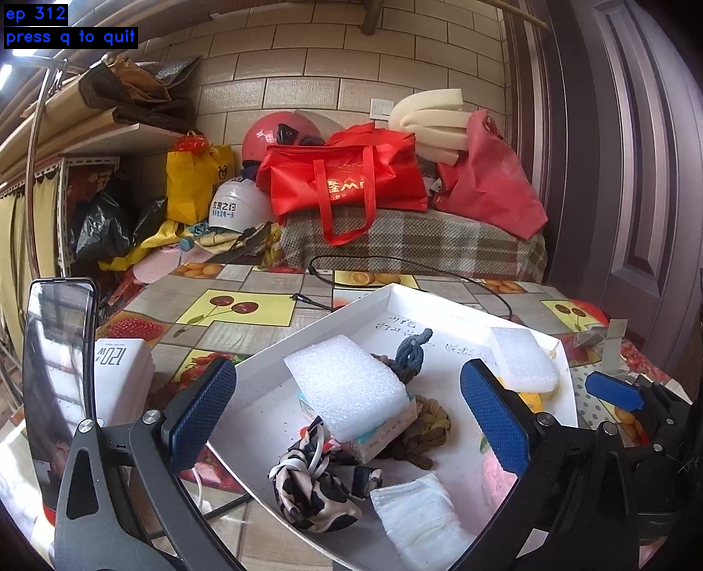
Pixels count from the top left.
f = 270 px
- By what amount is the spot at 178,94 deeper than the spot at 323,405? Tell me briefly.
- It's 0.513 m farther away.
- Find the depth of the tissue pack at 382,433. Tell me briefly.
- I'd estimate 0.143 m.
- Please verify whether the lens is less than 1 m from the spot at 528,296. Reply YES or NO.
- YES
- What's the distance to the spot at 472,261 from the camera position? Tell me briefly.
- About 0.638 m from the camera.
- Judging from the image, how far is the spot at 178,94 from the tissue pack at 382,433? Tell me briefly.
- It comes to 1.148 m.
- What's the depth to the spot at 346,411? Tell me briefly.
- The depth is 0.140 m.
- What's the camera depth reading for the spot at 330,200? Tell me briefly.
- Somewhere near 0.575 m.
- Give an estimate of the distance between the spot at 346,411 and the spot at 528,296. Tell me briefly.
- About 0.517 m.
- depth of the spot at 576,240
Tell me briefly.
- The depth is 0.609 m.
